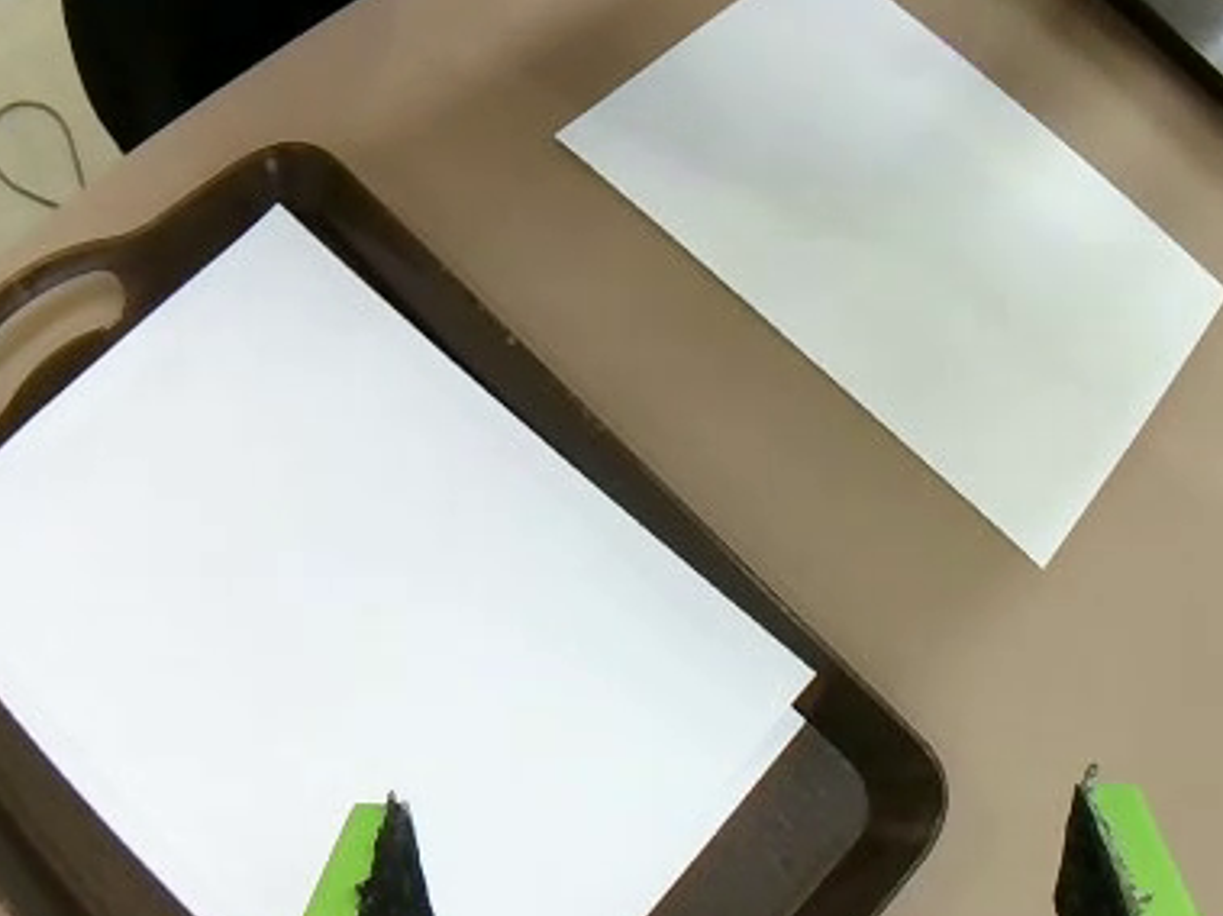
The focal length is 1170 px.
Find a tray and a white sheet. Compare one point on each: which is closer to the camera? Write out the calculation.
Tray: at (814, 853), depth: about 43.0 cm
White sheet: at (827, 156), depth: about 55.3 cm
Compare the depths: 43.0 < 55.3
Answer: tray
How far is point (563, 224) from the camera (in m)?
0.506
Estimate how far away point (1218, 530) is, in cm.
53.1
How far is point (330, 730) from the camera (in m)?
0.404
